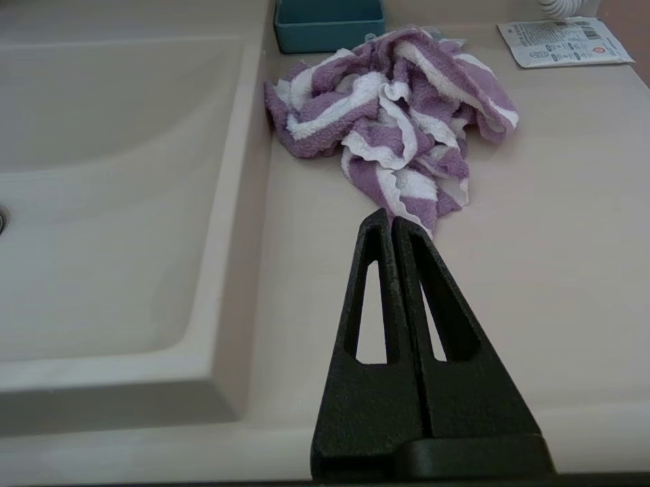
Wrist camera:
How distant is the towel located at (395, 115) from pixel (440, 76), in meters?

0.046

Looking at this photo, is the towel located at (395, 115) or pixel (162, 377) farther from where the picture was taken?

towel located at (395, 115)

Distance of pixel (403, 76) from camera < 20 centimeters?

No

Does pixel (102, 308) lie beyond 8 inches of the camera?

Yes

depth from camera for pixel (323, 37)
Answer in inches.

18.0

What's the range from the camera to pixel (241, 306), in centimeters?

27.2

